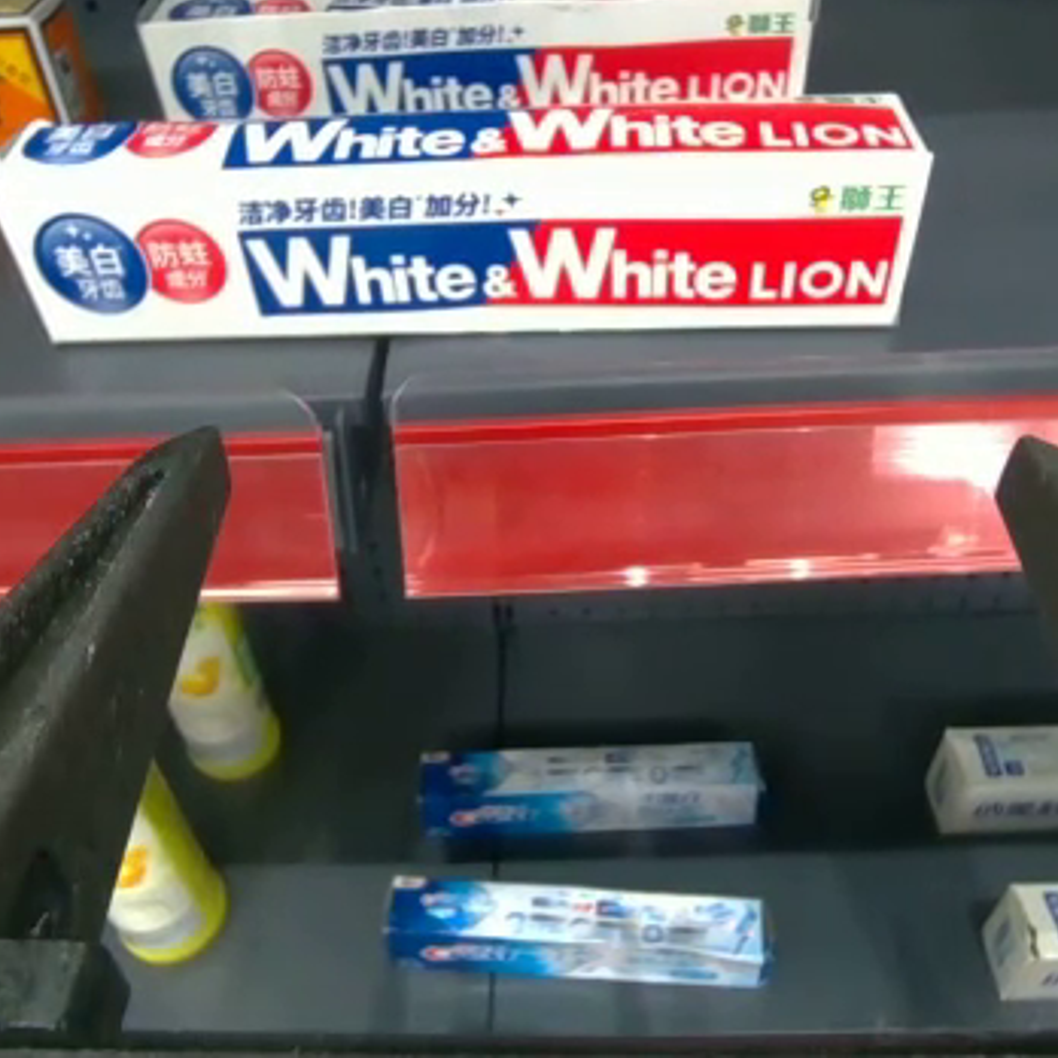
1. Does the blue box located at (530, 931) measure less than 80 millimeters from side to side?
Yes.
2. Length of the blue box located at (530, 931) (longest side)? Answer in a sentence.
The object referred to as the blue box located at (530, 931) is roughly 203 millimeters long.
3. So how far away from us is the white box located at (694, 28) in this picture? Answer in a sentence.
The white box located at (694, 28) has a depth from the camera of 304 millimeters.
